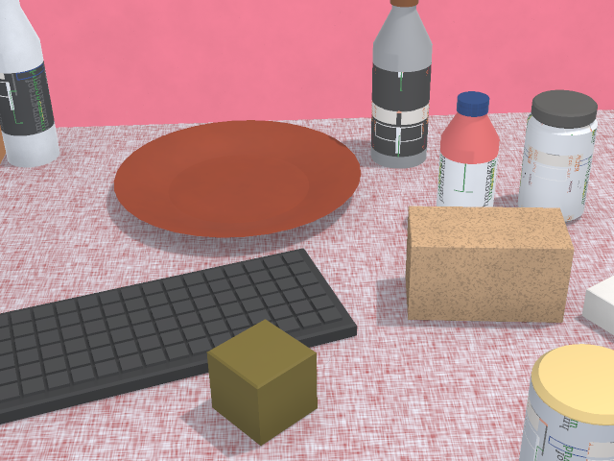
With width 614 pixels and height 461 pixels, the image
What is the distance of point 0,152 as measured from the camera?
2.823 meters

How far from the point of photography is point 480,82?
4.042ft

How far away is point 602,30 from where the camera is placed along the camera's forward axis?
120.0 cm

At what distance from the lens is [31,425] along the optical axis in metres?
0.703

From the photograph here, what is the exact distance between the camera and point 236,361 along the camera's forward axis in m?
0.674

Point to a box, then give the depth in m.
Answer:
[487, 264], 0.771 m

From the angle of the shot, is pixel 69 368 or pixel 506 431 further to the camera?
pixel 69 368

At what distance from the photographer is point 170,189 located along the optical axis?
1005 mm

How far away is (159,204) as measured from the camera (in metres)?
0.970

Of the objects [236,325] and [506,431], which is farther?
[236,325]

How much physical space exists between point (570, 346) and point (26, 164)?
693mm

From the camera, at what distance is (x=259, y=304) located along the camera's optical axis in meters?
0.801

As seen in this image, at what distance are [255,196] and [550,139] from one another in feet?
1.015

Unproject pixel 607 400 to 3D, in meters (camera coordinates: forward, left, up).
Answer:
(0.555, -0.180, -0.101)

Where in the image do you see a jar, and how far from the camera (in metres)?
(558, 152), 0.889 metres

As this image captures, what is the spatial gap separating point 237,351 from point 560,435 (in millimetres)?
241

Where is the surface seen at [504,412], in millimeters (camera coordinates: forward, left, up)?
(706, -150, -139)

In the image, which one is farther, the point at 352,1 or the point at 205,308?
the point at 352,1

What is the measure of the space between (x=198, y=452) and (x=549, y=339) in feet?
1.017
